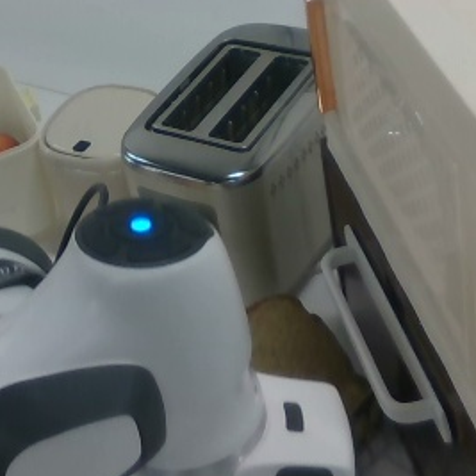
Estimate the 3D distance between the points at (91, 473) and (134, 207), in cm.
13.4
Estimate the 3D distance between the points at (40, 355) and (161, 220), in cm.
9.2
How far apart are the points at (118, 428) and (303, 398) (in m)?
0.15
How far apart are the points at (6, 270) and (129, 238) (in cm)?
9.3
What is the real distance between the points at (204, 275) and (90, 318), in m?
0.06
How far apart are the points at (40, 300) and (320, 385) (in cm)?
19.6
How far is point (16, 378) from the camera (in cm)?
52.6
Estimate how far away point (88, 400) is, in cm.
52.4
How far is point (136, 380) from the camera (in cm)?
53.4
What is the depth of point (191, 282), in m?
0.53
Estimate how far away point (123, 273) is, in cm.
52.7
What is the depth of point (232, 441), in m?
0.58
